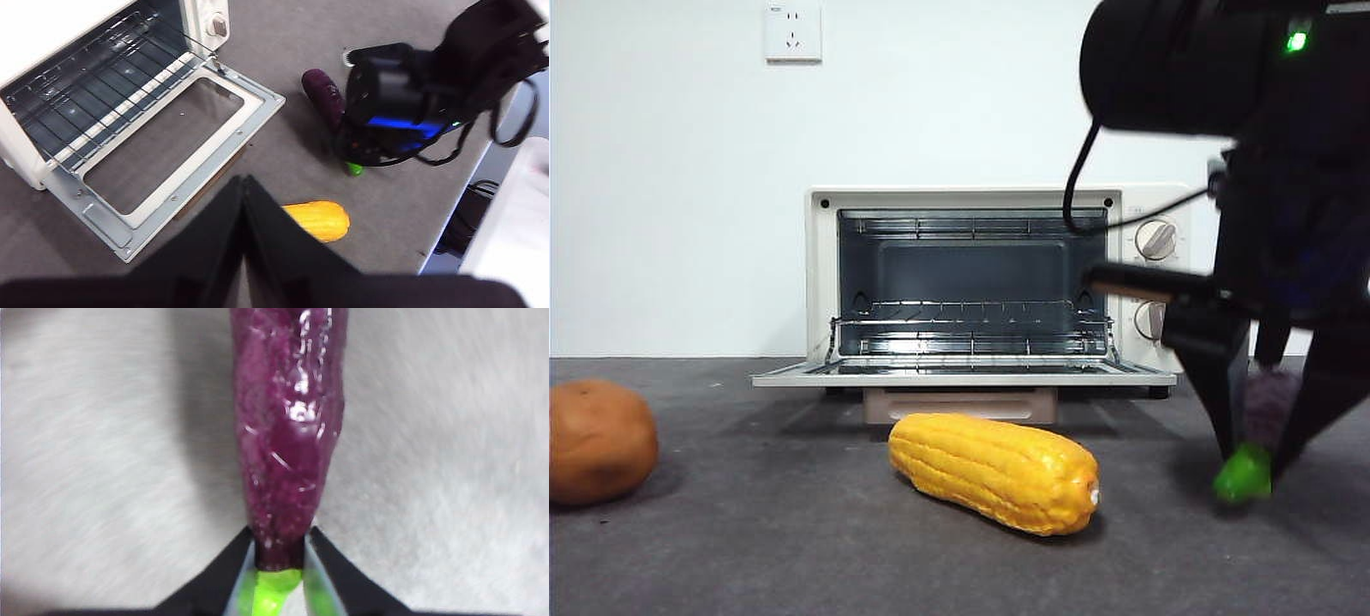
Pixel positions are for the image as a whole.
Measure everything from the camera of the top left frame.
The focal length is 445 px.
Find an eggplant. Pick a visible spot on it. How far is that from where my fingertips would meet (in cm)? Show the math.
Where the fingertips would meet: at (245, 207), depth ≈ 12.3 cm
Eggplant: at (322, 92), depth ≈ 61.6 cm
Forward = object depth − fingertip depth = 61.6 − 12.3 = 49.3 cm
Right of the fingertips ≈ 11.0 cm
Down from the fingertips ≈ -4.1 cm
Distance = √(forward² + right² + down²) = √(49.3² + 11.0² + (-4.1)²) = 50.7 cm
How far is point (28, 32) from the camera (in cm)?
47.1
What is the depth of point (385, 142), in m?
0.471
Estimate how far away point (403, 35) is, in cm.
74.9
